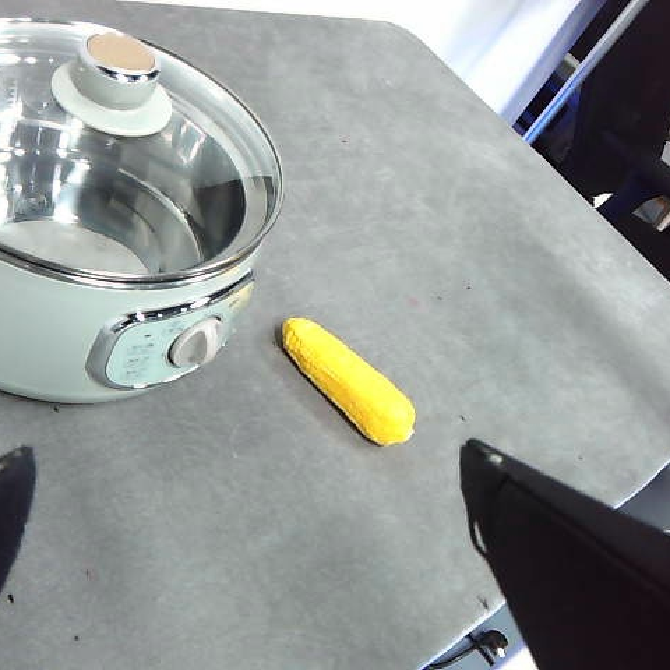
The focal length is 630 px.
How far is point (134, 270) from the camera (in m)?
0.515
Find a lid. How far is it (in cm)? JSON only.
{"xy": [30, 177], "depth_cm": 48.0}
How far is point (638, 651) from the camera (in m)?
0.083
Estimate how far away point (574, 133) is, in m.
1.553
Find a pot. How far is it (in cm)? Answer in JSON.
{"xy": [78, 194], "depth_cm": 50.5}
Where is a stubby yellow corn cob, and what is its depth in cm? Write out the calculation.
Position in the image: (365, 394)
Endpoints: (289, 319), (408, 439)
Span in the image = √((408 - 289)² + (439 - 319)²) = 169 px
Actual span ≈ 13.5 cm
Distance = focal length × actual span / span in the image = 630 × 13.5 / 169 = 50.3 cm
